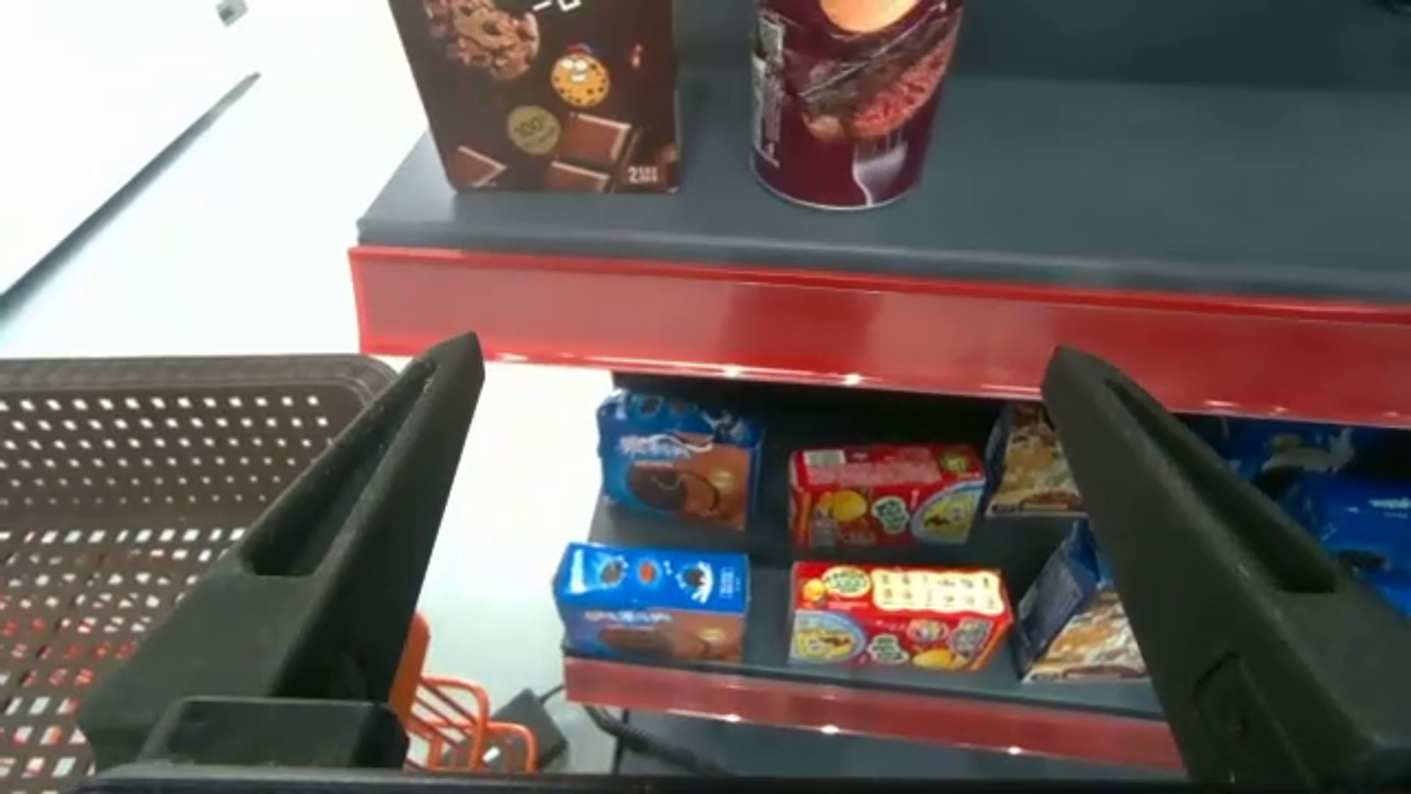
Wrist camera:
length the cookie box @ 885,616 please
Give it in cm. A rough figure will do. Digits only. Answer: 15
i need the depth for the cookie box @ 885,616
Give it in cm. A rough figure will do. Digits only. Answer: 51
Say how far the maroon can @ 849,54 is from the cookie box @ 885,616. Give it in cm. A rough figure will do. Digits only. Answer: 39
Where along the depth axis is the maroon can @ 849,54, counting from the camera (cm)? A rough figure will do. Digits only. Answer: 22
